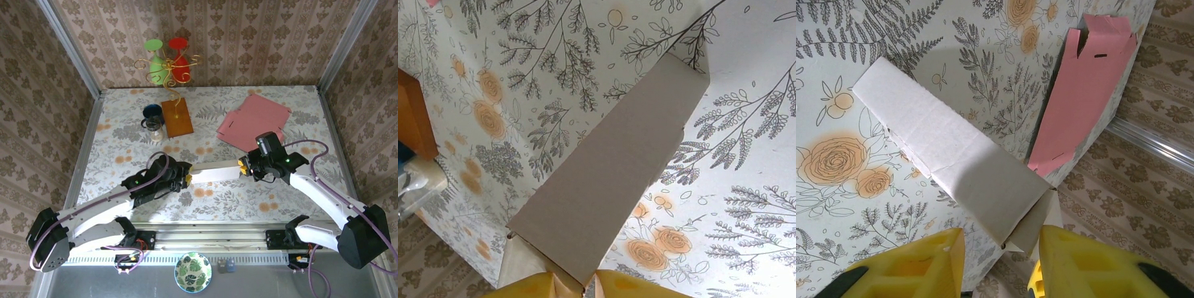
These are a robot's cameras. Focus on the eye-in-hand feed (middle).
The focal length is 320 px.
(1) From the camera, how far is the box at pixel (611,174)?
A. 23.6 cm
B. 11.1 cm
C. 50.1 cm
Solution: B
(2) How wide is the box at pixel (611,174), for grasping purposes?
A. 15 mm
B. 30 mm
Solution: B
